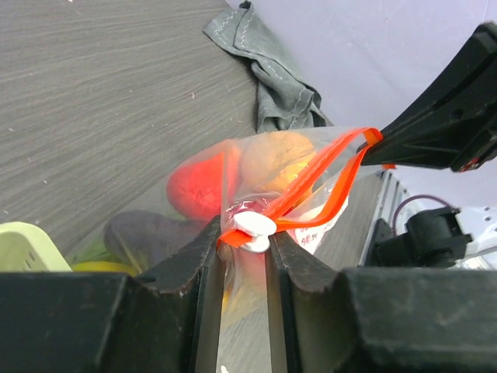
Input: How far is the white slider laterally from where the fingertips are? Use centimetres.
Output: 0.6 centimeters to the right
